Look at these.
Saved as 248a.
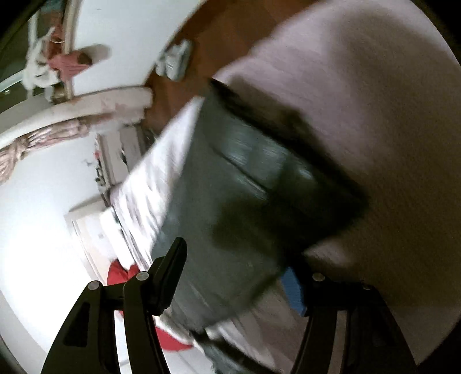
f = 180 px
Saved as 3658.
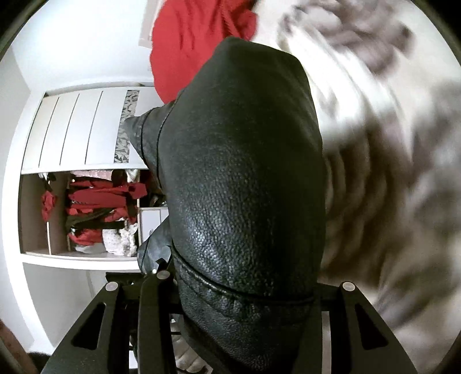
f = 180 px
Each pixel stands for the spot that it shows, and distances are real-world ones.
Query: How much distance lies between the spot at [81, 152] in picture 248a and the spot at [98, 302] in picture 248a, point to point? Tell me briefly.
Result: Approximately 1.965 m.
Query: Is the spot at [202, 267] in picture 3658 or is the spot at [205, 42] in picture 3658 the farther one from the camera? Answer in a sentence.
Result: The spot at [205, 42] in picture 3658 is farther.
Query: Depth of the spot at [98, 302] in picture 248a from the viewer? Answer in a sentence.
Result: I'd say 0.053 m.
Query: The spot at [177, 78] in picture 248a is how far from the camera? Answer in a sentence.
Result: Its depth is about 0.786 m.
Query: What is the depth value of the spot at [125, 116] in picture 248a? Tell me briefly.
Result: Maybe 1.313 m.
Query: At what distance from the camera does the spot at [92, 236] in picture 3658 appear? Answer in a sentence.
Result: That's 1.441 m.
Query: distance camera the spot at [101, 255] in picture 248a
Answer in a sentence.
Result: I'd say 1.321 m.
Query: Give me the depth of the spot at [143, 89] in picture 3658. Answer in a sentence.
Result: The camera is 1.545 m from the spot at [143, 89] in picture 3658.
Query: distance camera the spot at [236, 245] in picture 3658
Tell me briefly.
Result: Roughly 0.056 m.
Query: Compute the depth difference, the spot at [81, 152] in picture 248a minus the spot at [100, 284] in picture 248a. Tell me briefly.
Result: Looks like 1.235 m.
